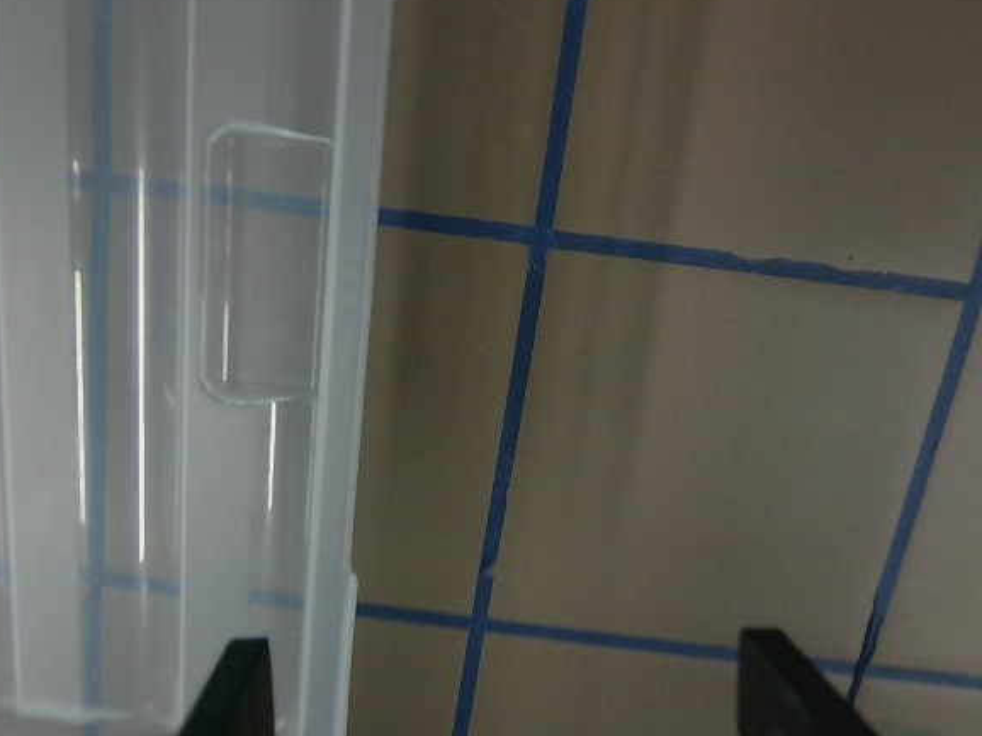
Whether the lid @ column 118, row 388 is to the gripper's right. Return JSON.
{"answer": false}
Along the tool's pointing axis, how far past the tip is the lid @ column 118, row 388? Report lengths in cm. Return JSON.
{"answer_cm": 29.6}
